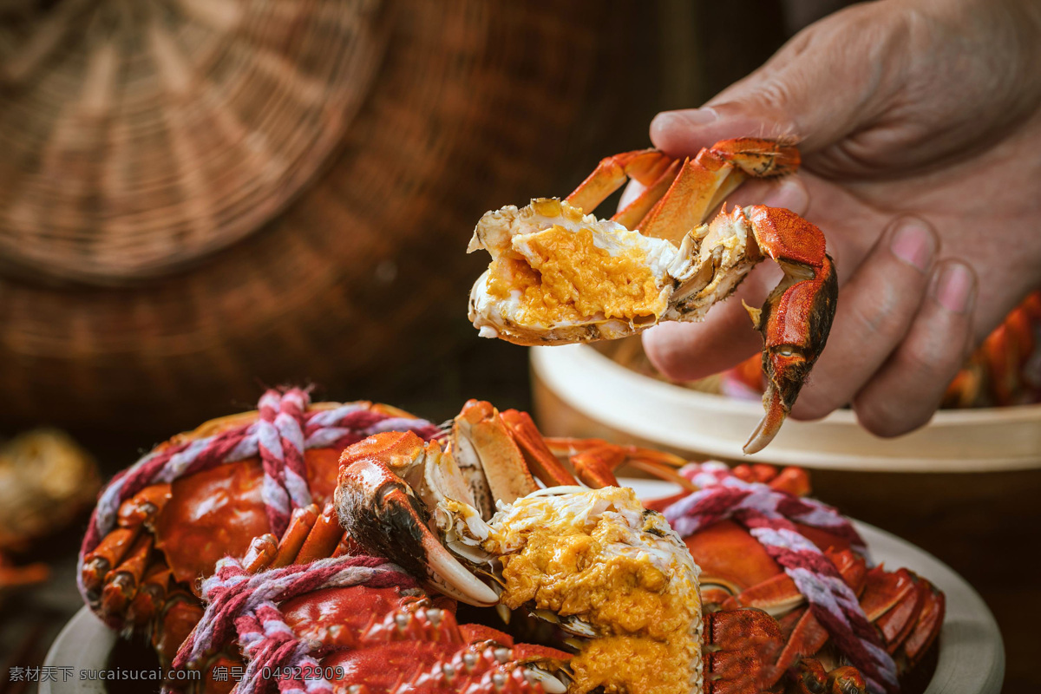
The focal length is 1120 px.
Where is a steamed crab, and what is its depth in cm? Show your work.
Position in the image: (661, 262)
Opposite edges: (468, 250), (833, 271)
Apparent span = sqrt((833 - 468)^2 + (271 - 250)^2) = 366 px
Physical span: about 8.5 cm
Distance from the camera = focal length * physical span / apparent span = 1120 * 8.5 / 366 = 26.0 cm
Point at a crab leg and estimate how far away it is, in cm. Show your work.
Position in the image: (789, 311)
Opposite edges: (762, 448), (797, 215)
Apparent span = sqrt((797 - 762)^2 + (448 - 215)^2) = 236 px
Physical span: about 4.9 cm
Distance from the camera = focal length * physical span / apparent span = 1120 * 4.9 / 236 = 23.3 cm
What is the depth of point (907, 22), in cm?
39.1
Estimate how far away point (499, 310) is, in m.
0.261
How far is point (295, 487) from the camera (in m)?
0.293
